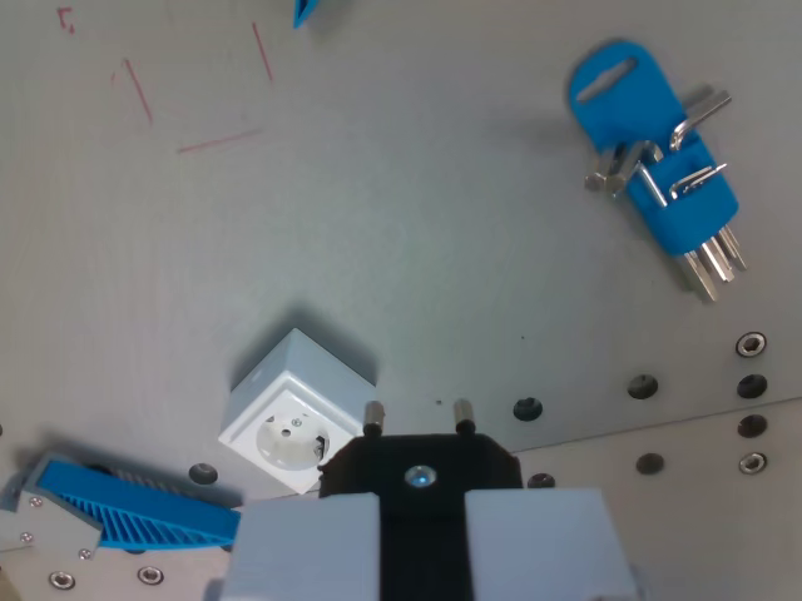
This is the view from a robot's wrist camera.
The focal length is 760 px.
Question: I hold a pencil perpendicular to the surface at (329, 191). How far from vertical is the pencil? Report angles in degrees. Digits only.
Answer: 0

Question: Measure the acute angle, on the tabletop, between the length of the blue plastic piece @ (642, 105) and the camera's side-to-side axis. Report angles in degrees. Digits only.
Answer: 54

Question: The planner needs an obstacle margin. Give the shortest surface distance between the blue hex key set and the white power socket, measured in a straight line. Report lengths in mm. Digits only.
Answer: 169

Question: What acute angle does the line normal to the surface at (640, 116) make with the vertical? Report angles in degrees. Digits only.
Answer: 7

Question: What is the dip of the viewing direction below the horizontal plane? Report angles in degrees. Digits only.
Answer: 63

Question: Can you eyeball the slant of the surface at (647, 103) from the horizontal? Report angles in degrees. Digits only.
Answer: 7

